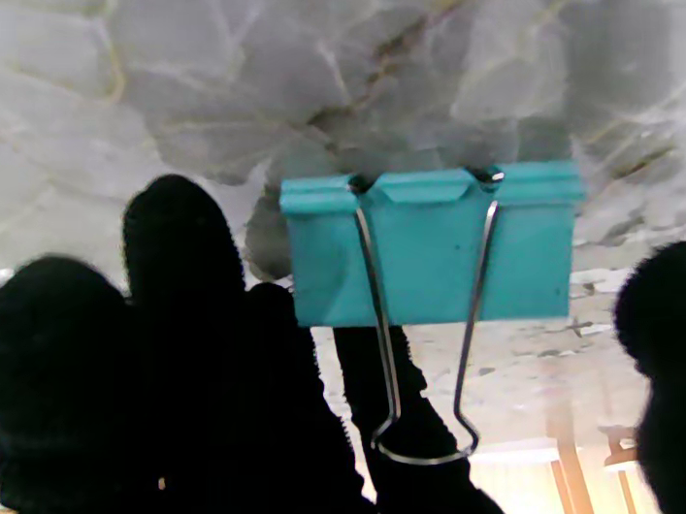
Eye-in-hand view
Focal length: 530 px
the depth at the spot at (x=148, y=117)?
Roughly 81 millimetres from the viewpoint.
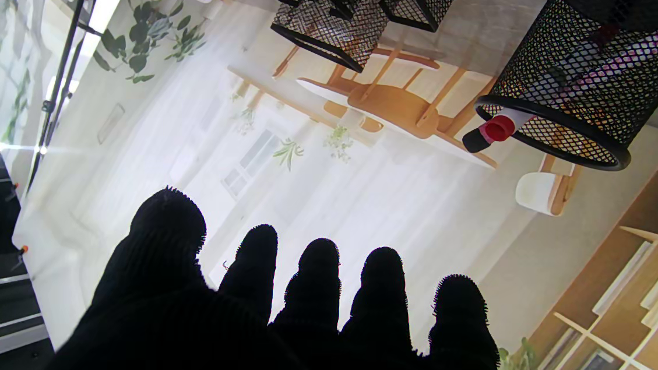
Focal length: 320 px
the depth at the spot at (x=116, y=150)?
Roughly 922 millimetres from the viewpoint.
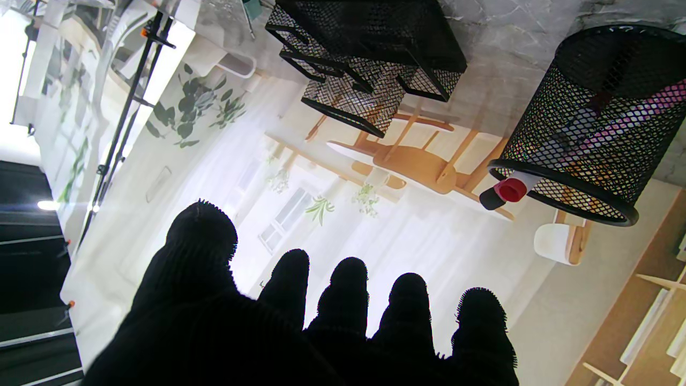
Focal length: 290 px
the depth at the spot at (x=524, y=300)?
Roughly 350 millimetres from the viewpoint.
